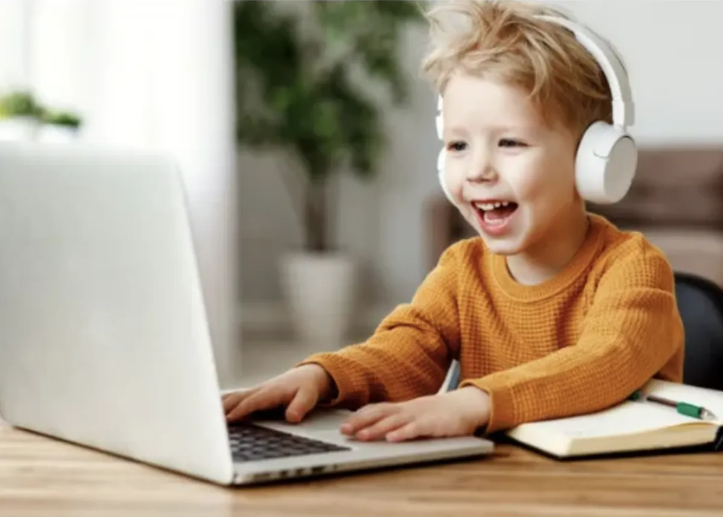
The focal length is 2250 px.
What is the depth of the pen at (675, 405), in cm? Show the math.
Edges: (632, 394), (716, 417)
Physical size across the line of sight: about 7.4 cm
Size in the image = sqrt((716 - 632)^2 + (417 - 394)^2) = 87 px
Depth = focal length * physical size / size in the image = 2250 * 7.4 / 87 = 191.4 cm
